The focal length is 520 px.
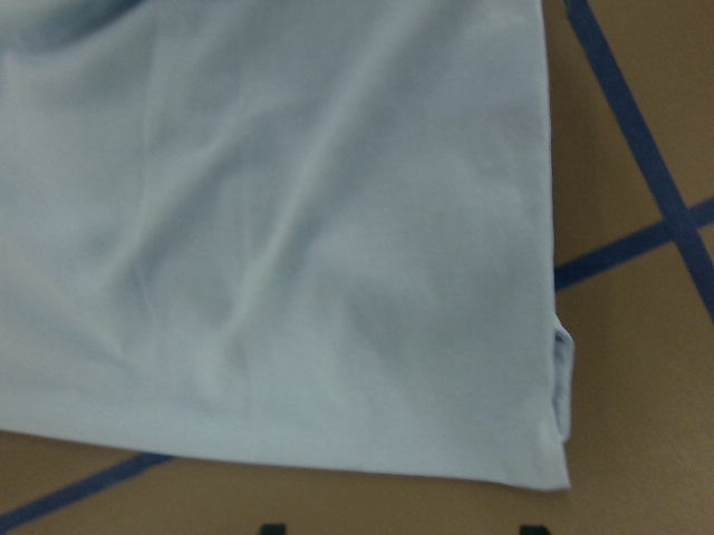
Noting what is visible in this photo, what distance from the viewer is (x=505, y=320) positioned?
0.229 meters

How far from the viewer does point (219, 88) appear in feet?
0.820

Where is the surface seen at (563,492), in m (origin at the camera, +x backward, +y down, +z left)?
(-0.232, 0.102, -0.092)

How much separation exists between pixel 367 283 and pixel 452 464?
0.091 m

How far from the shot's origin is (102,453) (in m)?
0.276

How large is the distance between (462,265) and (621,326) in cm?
7.4

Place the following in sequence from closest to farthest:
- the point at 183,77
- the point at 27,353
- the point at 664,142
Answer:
1. the point at 664,142
2. the point at 183,77
3. the point at 27,353

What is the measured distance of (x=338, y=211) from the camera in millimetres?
239

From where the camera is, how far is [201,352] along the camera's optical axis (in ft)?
0.851

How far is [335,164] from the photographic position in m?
0.237

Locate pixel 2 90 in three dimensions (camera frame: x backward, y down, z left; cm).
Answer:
(-27.8, -9.5, 19.3)

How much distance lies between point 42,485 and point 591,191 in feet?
1.058

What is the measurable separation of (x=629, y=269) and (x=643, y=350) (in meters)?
0.036

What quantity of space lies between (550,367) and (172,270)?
186 millimetres

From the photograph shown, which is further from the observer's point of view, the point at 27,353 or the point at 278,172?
the point at 27,353

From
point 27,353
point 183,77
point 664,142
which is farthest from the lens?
point 27,353

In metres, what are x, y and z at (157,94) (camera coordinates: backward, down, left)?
(-0.257, -0.086, 0.100)

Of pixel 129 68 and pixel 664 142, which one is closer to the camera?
pixel 664 142

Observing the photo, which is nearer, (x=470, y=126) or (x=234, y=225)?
(x=470, y=126)

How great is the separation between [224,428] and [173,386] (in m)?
0.035

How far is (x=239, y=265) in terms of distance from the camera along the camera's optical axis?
0.831 feet

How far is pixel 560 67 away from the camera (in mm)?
225

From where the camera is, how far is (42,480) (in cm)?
28.5
